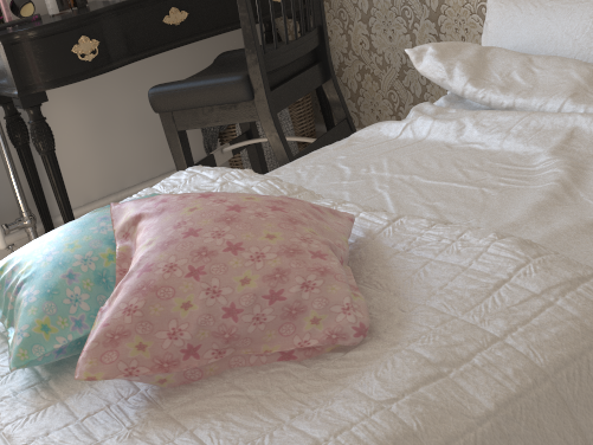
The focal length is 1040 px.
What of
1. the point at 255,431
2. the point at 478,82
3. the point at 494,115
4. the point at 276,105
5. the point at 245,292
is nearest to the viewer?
the point at 255,431

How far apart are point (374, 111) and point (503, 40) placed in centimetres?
125

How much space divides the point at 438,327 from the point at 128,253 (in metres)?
0.47

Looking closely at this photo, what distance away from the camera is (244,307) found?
129cm

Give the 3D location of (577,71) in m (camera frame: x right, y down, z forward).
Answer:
(0.56, -0.30, 2.03)

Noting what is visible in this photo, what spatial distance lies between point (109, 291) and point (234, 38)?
254cm

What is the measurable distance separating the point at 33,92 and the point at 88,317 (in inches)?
73.8

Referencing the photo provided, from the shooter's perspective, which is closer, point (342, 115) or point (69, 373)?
point (69, 373)

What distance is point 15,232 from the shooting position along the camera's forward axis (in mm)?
3598

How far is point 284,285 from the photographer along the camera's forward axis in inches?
51.2

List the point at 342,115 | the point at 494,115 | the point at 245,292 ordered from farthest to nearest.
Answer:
the point at 342,115, the point at 494,115, the point at 245,292

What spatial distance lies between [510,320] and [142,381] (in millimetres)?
453

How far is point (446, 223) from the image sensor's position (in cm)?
153

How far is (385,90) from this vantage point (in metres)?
3.52

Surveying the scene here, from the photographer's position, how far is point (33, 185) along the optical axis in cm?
355

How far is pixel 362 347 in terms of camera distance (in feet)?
4.17

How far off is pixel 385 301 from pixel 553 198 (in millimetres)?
403

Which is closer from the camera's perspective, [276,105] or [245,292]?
[245,292]

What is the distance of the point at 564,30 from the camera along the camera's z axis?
2232 millimetres

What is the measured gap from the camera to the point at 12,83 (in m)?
3.21

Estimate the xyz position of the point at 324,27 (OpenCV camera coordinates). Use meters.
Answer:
(0.09, -0.59, 3.15)

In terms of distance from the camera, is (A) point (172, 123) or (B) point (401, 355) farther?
(A) point (172, 123)

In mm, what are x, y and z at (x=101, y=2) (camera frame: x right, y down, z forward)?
(-637, -718, 3421)
